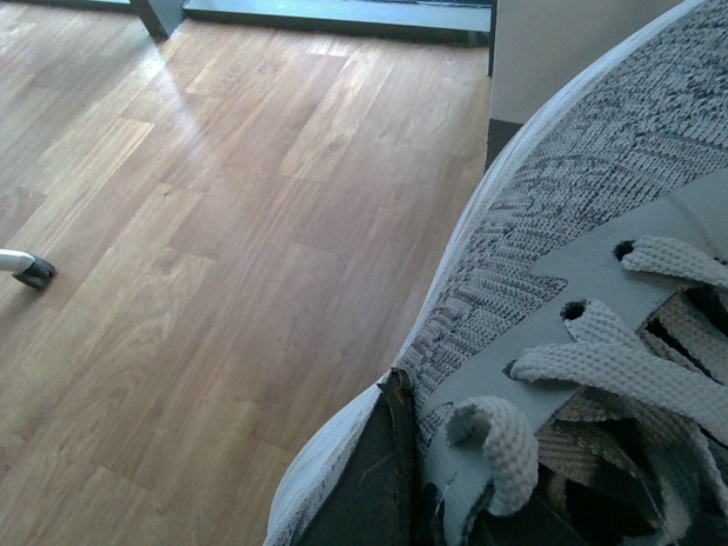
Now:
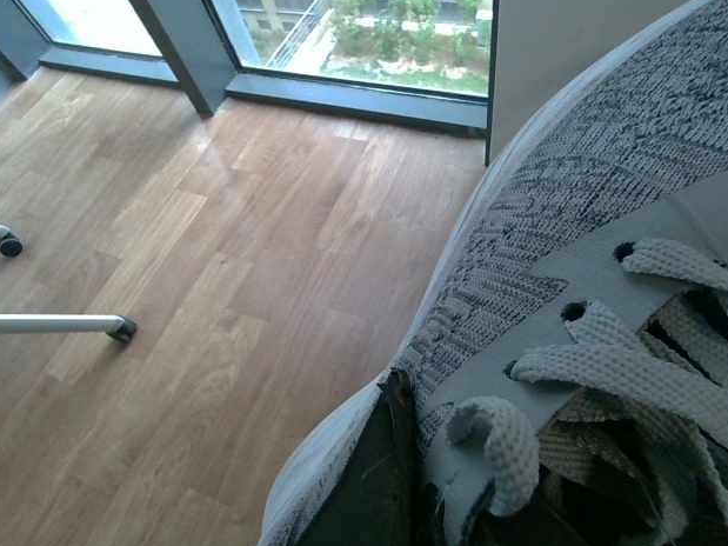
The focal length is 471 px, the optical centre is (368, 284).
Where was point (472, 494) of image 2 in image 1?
on the gripper
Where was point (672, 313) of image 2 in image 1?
on the gripper
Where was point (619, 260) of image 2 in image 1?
on the gripper
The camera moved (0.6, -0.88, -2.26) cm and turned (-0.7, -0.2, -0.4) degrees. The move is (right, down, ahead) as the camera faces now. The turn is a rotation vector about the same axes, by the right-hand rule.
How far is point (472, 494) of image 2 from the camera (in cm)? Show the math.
In image 1: it moves with the camera, so can't triangulate
Estimated depth ≈ 6.2 cm
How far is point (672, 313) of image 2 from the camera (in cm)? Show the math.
In image 1: it moves with the camera, so can't triangulate
Estimated depth ≈ 8.0 cm
